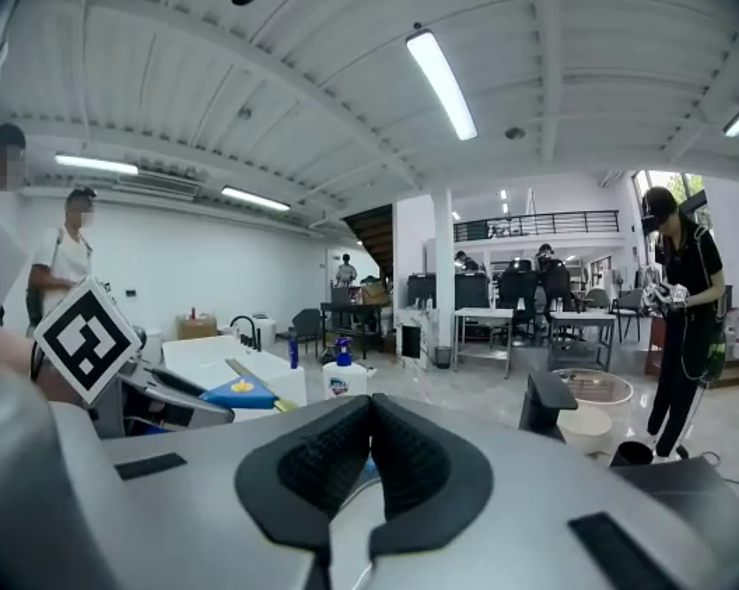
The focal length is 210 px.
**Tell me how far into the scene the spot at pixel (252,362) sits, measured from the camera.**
1.49 meters.

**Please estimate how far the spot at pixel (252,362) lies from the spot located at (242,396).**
1.55 meters.

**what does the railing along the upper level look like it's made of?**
dark metal

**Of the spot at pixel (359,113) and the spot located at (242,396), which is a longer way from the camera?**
The spot at pixel (359,113).

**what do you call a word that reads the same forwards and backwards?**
a palindrome

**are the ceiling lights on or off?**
they're on

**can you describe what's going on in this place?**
it's a big white indoor workspace with desks, chairs and several people around. someone on the right is standing with a dark headset and gear on their hands, while others are on the left and towards the back. nearer the camera there's a white basin, some bottles and a black and white square marker.

